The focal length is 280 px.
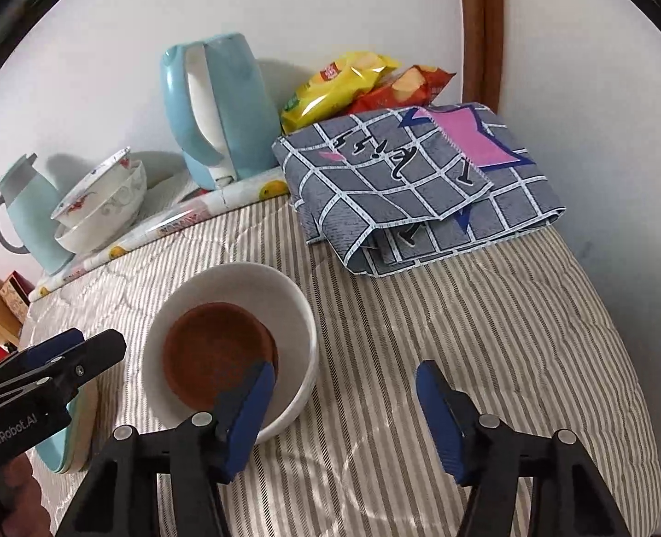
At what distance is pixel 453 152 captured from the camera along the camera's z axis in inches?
9.91

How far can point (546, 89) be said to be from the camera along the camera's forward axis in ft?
0.867

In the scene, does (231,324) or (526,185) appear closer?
(231,324)

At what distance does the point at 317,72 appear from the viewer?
38.6 centimetres

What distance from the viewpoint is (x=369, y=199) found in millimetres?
213

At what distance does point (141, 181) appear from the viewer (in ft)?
1.150

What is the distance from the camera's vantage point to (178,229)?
1.063 feet

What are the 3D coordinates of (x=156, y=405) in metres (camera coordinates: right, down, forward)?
(-0.108, 0.080, 0.135)

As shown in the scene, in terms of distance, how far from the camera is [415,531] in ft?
0.369

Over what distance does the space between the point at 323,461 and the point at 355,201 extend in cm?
18.4

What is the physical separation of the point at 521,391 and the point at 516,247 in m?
0.141

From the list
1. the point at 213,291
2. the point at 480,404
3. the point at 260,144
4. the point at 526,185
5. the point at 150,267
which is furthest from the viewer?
the point at 260,144

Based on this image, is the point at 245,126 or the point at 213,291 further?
the point at 245,126

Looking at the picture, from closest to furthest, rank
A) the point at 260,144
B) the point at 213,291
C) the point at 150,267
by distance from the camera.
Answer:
the point at 213,291 < the point at 150,267 < the point at 260,144

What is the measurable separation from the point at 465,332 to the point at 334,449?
0.127 meters

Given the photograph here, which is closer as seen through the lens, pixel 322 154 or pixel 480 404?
pixel 480 404

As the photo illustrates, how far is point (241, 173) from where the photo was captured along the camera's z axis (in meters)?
0.330

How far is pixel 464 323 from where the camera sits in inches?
7.77

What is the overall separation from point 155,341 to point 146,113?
1.391 feet

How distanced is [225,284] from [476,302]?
0.193m

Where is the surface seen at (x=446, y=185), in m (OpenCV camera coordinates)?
(0.109, -0.081, 0.248)

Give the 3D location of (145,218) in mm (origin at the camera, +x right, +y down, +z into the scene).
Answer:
(-293, -85, 376)

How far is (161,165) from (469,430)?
0.572m
